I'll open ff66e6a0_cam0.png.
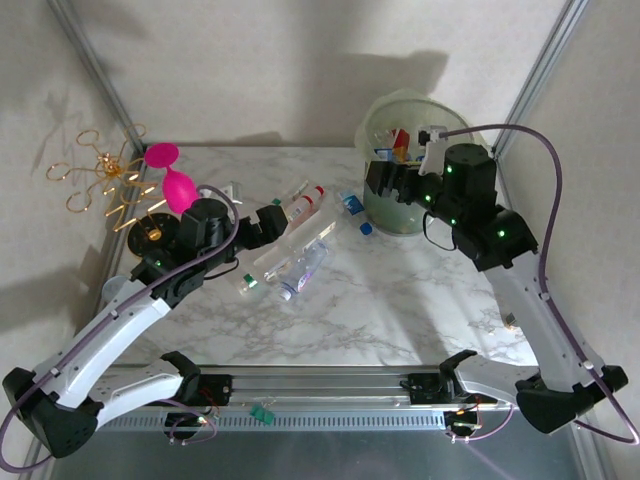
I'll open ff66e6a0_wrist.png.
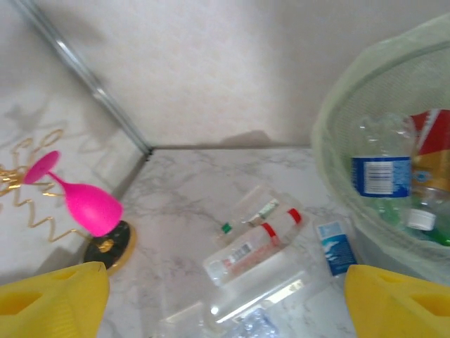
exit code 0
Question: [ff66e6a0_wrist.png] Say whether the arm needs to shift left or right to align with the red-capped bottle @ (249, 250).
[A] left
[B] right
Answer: B

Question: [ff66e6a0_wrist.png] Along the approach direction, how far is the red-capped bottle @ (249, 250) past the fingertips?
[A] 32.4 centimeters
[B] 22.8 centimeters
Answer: A

